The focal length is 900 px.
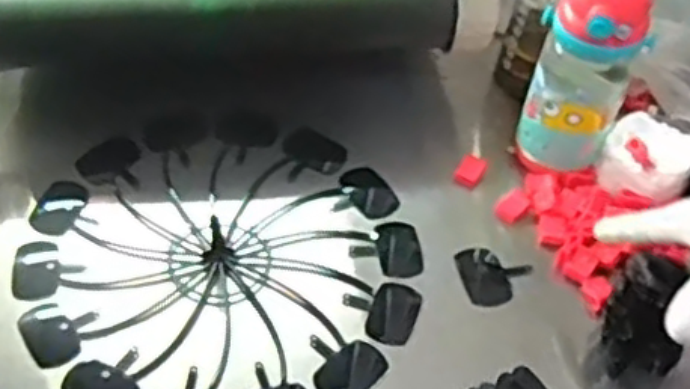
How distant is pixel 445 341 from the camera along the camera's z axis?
2.341 feet

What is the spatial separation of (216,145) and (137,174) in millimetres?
78

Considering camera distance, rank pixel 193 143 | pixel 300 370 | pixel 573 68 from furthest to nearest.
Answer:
pixel 193 143, pixel 573 68, pixel 300 370

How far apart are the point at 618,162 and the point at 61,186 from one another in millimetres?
488

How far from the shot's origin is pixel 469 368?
71.0 centimetres

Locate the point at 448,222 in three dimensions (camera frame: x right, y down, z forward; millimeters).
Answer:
(88, 25, 786)

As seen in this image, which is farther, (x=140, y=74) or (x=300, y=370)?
(x=140, y=74)

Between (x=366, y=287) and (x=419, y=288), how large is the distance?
4.4 centimetres

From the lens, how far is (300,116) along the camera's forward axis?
0.860 meters

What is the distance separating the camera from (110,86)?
2.603ft

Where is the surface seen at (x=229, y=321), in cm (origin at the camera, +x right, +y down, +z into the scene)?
(-9.2, 10.2, 70.5)

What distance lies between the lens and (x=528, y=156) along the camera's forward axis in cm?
82.6

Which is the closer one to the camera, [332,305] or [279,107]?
[332,305]

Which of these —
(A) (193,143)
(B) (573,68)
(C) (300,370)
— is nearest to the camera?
(C) (300,370)

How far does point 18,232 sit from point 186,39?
0.734 feet

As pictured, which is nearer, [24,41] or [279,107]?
[24,41]

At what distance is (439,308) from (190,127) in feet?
0.953

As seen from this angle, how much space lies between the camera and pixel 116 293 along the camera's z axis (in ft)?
2.349

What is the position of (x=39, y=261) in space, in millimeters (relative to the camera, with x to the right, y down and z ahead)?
(-256, 56, 730)

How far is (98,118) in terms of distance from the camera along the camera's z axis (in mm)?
802

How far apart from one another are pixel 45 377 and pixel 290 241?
229 millimetres

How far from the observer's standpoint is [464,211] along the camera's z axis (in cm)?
79.5

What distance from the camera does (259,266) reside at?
2.440ft
